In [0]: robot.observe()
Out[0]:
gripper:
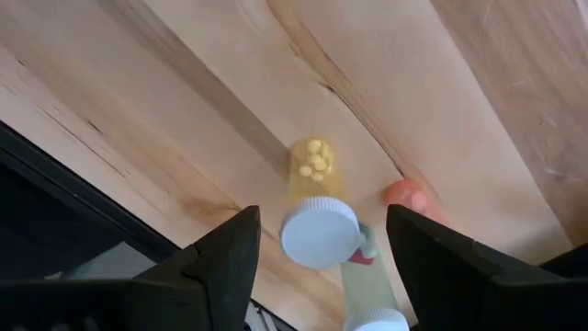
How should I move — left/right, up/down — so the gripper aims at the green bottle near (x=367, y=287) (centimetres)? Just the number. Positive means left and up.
-2.1, -4.6
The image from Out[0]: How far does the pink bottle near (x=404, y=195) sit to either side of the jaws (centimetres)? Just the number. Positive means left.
-4.4
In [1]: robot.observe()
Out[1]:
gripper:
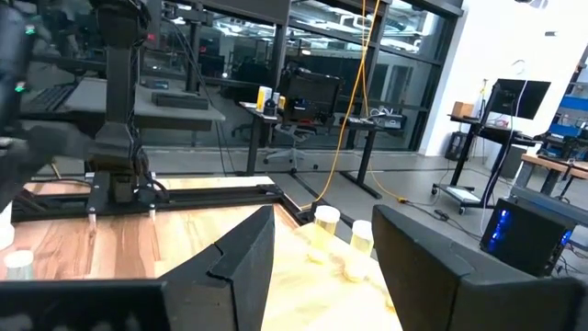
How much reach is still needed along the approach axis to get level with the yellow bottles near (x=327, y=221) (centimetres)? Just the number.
19.0
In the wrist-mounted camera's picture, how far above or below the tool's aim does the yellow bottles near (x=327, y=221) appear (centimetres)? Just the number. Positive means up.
-11.7
